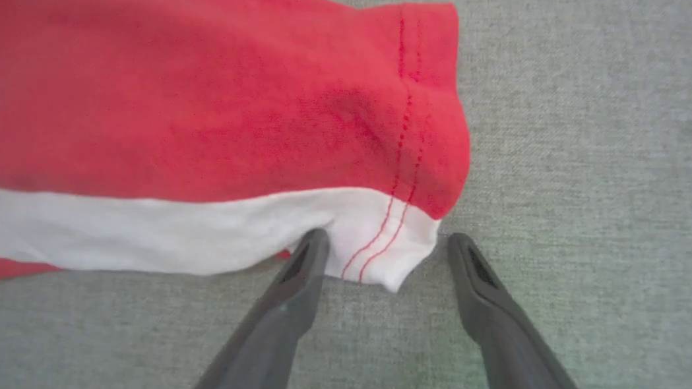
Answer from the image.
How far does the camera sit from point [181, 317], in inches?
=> approx. 4.3 inches
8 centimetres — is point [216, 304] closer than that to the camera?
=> no
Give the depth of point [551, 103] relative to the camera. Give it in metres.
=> approx. 0.101 metres
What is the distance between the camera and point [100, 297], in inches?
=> approx. 4.6 inches
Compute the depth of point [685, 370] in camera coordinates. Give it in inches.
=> approx. 2.9 inches
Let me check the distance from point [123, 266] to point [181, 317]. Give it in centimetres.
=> approx. 2.5 centimetres
